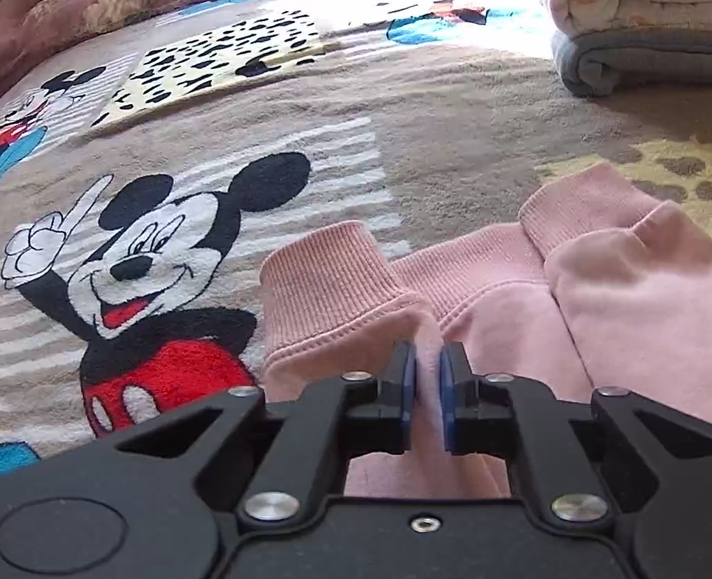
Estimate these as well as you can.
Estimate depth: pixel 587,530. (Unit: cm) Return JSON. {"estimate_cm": 5.6}
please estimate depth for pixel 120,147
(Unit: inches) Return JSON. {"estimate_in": 16.9}
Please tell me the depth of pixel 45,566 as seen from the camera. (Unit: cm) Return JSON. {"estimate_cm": 4.9}
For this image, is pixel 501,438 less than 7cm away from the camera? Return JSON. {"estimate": false}
